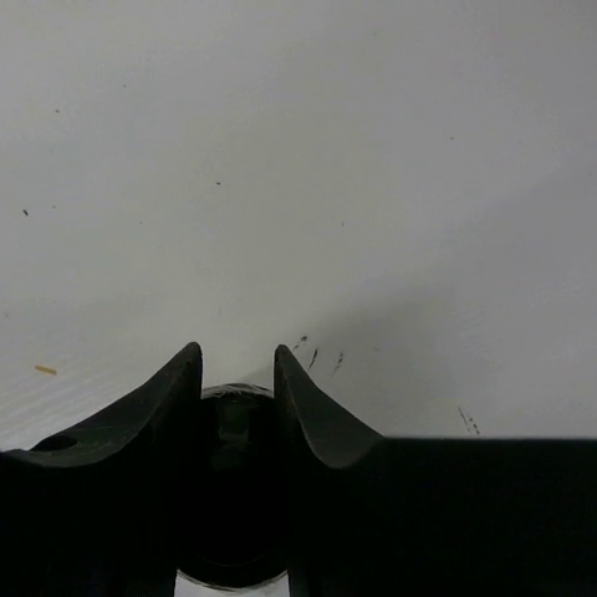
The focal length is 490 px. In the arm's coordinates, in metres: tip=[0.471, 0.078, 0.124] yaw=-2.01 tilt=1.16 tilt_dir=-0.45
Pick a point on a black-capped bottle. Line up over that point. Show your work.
Black-capped bottle: pixel (238, 418)
Where the gripper would land: (240, 390)
Error right in the image ≈ 0.001 m
Error up in the image ≈ -0.019 m
Image right, in the arm's axes = (cos(yaw), sin(yaw)) = (cos(-2.01), sin(-2.01)) = (-0.425, -0.905)
Image up, in the arm's axes = (-sin(yaw), cos(yaw)) = (0.905, -0.425)
Move = error right · image right + error up · image up = 0.001 · (-0.425, -0.905) + (-0.019) · (0.905, -0.425) = (-0.018, 0.007) m
Goal = tip + move = (0.471, 0.078) + (-0.018, 0.007) = (0.453, 0.085) m
Distance to move = √((-0.018)² + 0.007²) = 0.019 m
Already lined up (within 0.02 m)? 0.019 < 0.02, so yes
